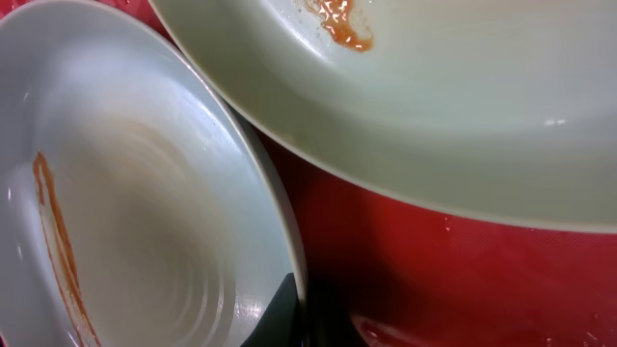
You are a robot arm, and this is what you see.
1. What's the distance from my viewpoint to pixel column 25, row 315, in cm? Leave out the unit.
15.8
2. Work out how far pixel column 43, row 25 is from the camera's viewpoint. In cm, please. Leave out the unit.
10.9
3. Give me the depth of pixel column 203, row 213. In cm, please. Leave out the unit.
10.9
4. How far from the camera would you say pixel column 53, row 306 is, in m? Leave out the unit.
0.160
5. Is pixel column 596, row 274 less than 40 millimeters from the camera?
No.
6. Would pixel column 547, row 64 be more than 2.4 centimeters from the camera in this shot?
Yes.
